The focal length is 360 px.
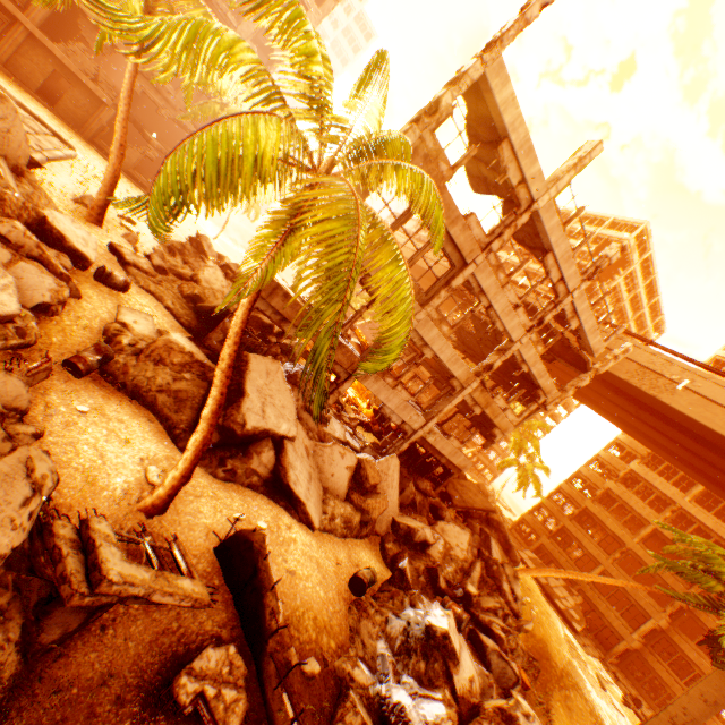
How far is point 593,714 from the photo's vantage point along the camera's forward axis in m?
21.8

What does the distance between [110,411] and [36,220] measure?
226 inches

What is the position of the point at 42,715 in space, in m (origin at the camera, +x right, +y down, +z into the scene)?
(-3.75, 4.13, 4.25)

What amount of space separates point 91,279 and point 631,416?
36809 mm

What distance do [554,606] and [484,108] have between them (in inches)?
1505

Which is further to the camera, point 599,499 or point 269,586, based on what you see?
point 599,499

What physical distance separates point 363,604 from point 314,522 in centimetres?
241

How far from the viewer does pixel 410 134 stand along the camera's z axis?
34.4 feet

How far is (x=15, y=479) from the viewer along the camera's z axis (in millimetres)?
4547

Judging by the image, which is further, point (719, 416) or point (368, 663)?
point (719, 416)

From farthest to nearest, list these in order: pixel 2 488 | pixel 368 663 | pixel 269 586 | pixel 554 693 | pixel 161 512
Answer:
pixel 554 693 → pixel 368 663 → pixel 161 512 → pixel 269 586 → pixel 2 488

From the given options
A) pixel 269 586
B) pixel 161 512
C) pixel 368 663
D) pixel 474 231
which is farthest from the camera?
pixel 474 231

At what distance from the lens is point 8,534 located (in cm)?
421

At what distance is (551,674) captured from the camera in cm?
2181

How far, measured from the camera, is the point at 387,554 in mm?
12773

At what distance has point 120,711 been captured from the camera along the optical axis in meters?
4.63

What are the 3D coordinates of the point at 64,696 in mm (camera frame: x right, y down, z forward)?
(-3680, 4113, 4469)

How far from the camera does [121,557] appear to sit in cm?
493

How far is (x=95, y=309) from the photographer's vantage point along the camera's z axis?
10086 millimetres

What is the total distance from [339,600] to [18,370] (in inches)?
343

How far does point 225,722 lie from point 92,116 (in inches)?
1317

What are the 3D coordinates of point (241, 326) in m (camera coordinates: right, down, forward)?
(-2.30, -0.68, 6.90)

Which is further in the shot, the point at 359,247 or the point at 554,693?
the point at 554,693
